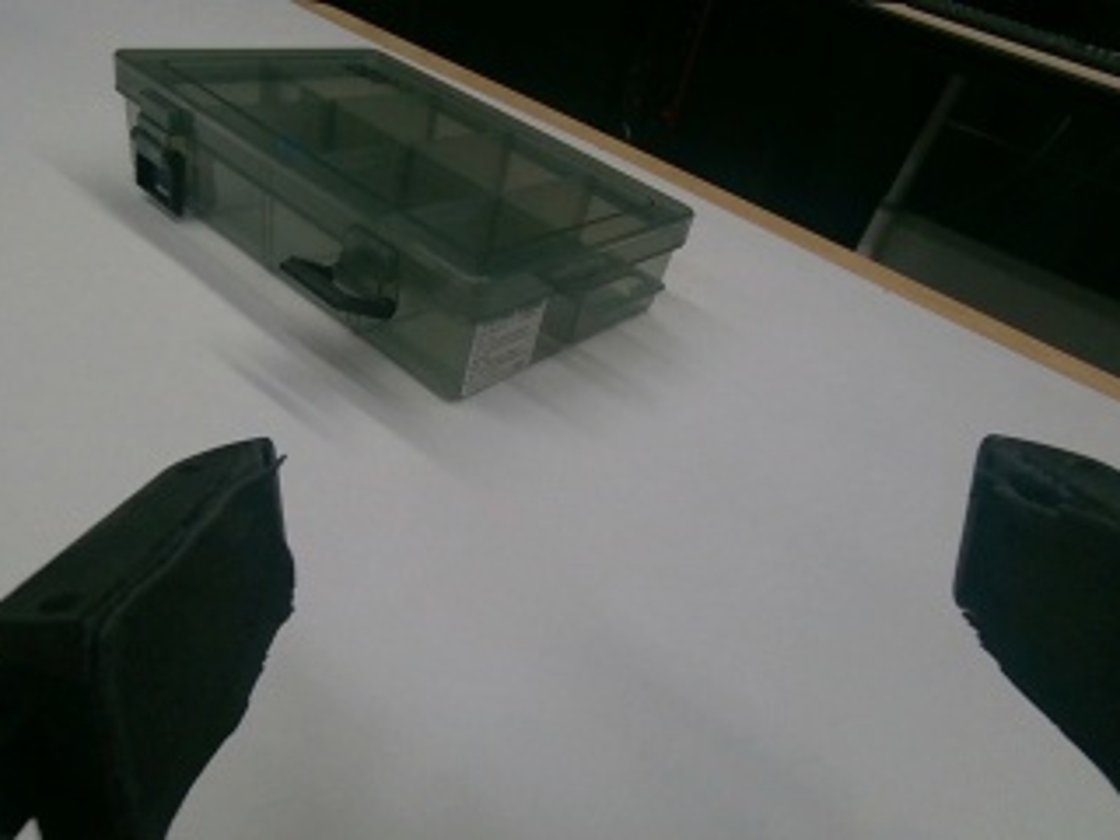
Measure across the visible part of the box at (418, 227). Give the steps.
True span ≈ 21.2 cm
Endpoints: (117, 77), (612, 324)
Span in the image = sqrt((612 - 117)^2 + (324 - 77)^2) = 553 px
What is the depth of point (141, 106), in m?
0.28
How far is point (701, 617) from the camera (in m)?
0.20
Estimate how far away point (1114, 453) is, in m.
0.34
